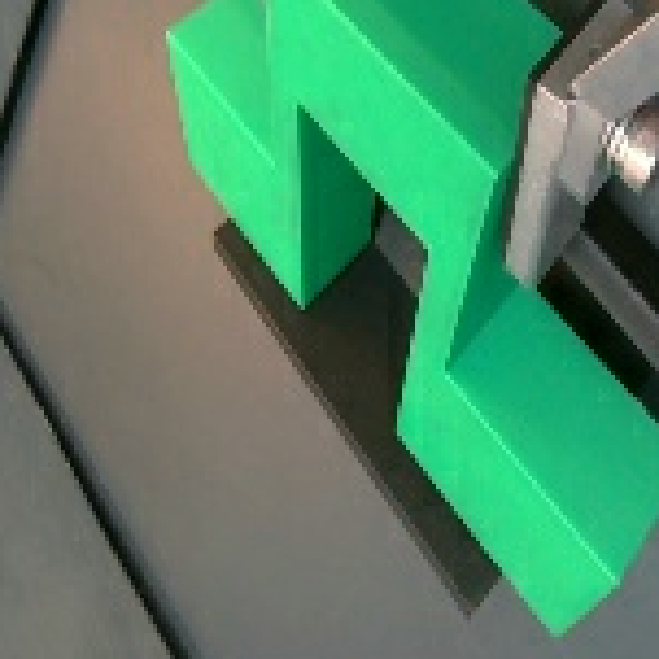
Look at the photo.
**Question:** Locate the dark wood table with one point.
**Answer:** I can't spot any dark wood table.

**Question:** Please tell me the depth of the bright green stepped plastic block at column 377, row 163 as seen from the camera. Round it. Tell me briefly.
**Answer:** The bright green stepped plastic block at column 377, row 163 sits about 14 centimeters away.

